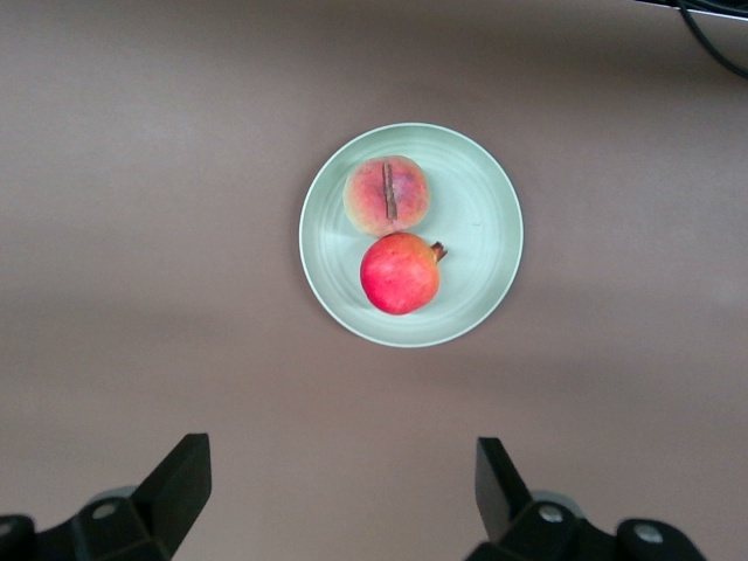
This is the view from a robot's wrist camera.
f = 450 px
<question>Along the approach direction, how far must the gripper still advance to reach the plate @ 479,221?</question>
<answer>That'd be 32 centimeters.</answer>
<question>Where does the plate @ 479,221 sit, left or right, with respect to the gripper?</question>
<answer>Right for the plate @ 479,221.</answer>
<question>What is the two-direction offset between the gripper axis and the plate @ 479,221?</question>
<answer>Shift 12 centimeters to the right and 9 centimeters up.</answer>
